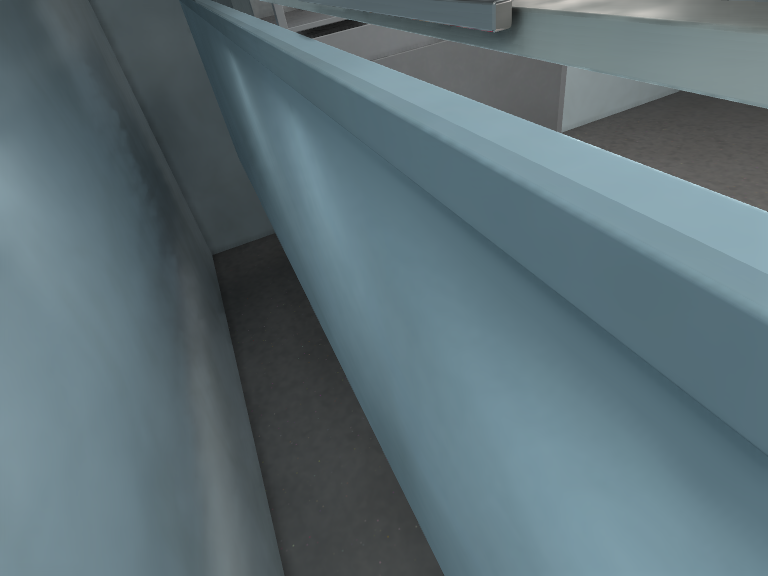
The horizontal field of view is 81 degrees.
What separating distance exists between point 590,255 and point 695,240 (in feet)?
0.072

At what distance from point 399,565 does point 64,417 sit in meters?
1.304

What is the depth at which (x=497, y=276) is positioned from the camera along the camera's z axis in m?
0.166

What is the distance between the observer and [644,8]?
18.5 cm

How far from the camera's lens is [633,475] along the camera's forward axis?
0.133m

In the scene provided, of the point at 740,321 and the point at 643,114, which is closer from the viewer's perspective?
the point at 740,321

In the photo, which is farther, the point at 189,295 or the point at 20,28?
the point at 189,295

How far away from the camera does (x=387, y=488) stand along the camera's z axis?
1.771m

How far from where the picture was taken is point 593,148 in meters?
0.133

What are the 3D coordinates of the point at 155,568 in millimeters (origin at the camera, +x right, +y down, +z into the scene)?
(-369, 453, 721)

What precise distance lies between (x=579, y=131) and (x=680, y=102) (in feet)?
3.554

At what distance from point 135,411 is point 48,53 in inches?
42.98

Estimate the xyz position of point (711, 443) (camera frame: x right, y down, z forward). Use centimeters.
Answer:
(7.4, 3.5, 10.1)

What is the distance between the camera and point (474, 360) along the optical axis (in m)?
0.220

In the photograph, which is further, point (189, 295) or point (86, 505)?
point (189, 295)

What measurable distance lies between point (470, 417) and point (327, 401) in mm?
1975

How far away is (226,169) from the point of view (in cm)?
311.8

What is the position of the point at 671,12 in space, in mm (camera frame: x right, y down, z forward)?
(111, -106, 172)

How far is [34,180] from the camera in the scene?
2.788 ft

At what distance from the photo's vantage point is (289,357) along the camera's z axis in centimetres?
242.4

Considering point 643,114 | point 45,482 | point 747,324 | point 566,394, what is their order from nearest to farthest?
1. point 747,324
2. point 566,394
3. point 45,482
4. point 643,114

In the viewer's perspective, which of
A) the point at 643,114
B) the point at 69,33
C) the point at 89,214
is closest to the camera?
the point at 89,214

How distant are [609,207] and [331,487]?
191.3 centimetres
